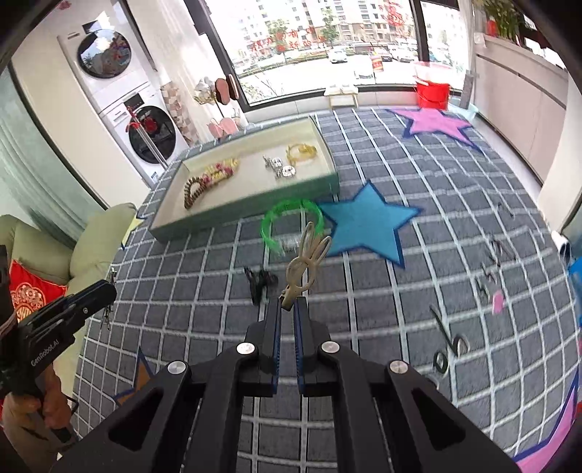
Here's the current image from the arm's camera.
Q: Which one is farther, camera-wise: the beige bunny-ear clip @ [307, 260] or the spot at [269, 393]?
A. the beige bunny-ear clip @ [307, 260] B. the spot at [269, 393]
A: A. the beige bunny-ear clip @ [307, 260]
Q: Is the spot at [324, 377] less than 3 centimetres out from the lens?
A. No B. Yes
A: A. No
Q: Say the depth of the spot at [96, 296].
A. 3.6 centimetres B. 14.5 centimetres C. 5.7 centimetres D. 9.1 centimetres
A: B. 14.5 centimetres
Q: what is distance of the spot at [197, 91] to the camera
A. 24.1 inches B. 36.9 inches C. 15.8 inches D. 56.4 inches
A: D. 56.4 inches
